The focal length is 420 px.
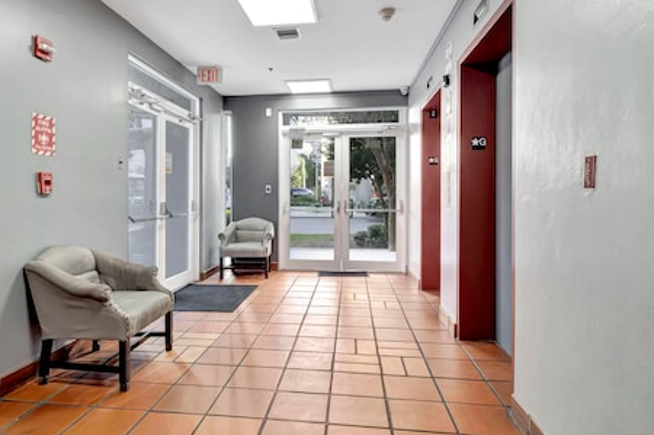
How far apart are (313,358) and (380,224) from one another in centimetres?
356

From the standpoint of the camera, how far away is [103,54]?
3.28 m

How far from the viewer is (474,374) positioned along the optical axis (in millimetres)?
2888

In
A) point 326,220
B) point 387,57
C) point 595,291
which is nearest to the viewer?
point 595,291

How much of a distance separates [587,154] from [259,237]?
16.4ft

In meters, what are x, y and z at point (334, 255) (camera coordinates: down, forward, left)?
(0.56, 6.45, -0.10)

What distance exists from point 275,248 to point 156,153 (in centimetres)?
258

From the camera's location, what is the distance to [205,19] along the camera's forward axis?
141 inches

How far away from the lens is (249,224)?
6.24m

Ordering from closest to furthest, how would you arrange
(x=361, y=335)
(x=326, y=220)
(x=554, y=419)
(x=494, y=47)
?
1. (x=554, y=419)
2. (x=494, y=47)
3. (x=361, y=335)
4. (x=326, y=220)

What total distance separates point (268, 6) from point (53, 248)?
247cm

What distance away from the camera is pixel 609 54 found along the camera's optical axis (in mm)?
1477

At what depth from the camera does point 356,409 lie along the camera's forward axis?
238cm

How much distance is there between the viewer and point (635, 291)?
1376 mm

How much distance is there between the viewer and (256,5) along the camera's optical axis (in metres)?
3.30

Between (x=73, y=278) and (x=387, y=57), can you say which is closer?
(x=73, y=278)

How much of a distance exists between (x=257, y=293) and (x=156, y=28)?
121 inches

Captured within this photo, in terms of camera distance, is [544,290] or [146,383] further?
[146,383]

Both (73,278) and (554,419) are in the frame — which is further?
(73,278)

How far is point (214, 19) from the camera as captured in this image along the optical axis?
358 cm

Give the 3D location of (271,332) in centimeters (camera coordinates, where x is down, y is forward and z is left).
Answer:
(97, 361, 49)

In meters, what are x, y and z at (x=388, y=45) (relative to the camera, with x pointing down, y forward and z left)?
(-1.81, 4.36, -0.64)

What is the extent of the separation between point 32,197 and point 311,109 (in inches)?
174
